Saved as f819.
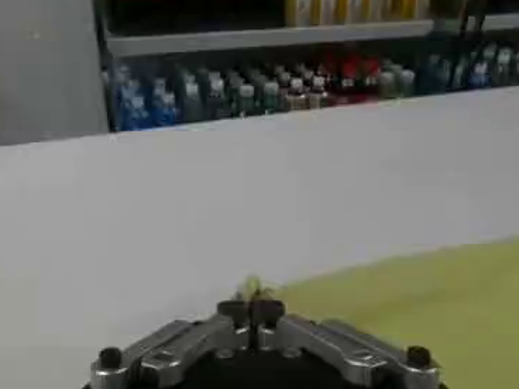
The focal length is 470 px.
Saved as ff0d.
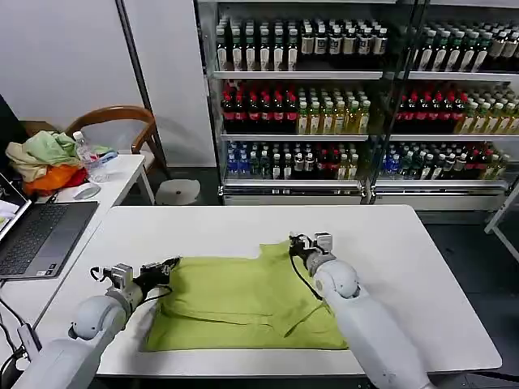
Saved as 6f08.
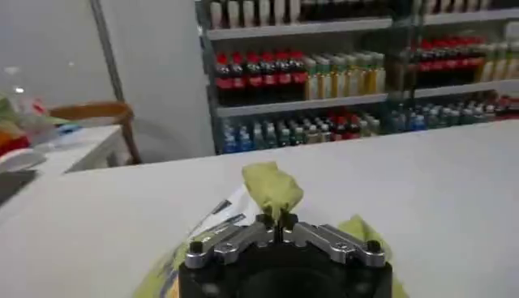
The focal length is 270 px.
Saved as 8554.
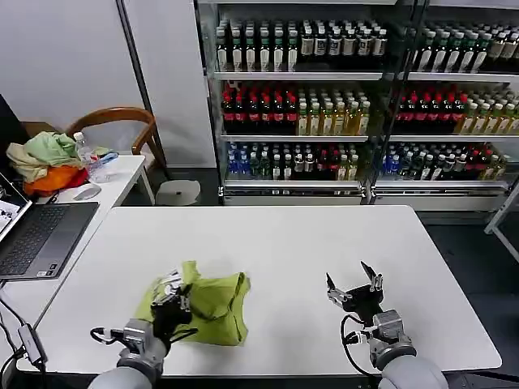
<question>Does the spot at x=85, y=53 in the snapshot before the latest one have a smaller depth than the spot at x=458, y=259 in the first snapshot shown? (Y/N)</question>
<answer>N.</answer>
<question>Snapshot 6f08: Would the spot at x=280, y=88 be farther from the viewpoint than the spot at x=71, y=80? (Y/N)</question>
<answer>N.</answer>
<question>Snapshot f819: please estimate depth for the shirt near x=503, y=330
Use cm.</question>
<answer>23.7 cm.</answer>
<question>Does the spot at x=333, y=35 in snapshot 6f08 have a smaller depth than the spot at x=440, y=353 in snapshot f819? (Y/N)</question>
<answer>N.</answer>
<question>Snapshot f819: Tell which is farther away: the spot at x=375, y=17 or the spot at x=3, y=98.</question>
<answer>The spot at x=3, y=98.</answer>
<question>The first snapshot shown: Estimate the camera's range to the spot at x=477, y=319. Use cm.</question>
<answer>24.2 cm.</answer>
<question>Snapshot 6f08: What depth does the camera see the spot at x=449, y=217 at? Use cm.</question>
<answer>37.5 cm.</answer>
